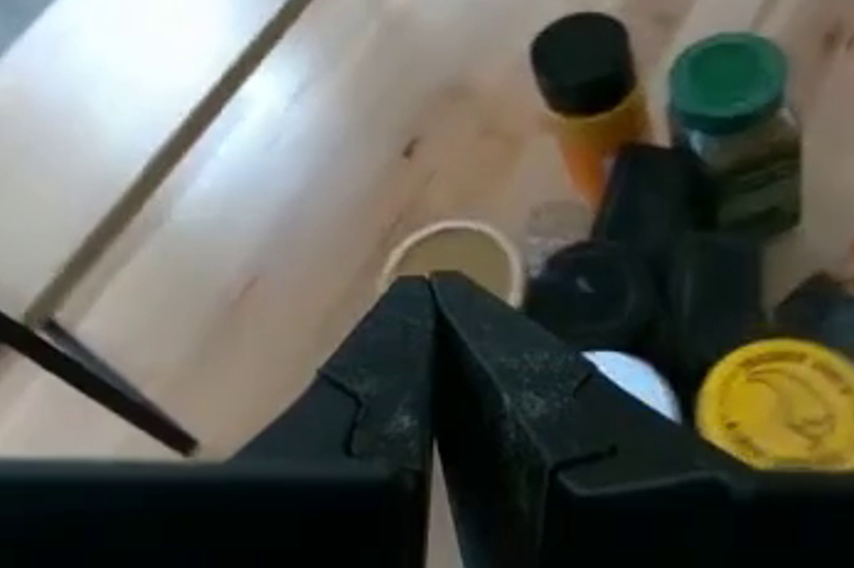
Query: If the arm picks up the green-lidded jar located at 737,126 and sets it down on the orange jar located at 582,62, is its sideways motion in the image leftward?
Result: Yes.
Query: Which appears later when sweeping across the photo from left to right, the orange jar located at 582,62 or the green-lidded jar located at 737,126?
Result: The green-lidded jar.
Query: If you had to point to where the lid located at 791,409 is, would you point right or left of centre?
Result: Right.
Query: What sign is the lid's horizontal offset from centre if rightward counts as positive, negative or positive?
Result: Positive.
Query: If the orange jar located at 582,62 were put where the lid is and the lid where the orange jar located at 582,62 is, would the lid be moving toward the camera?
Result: No.
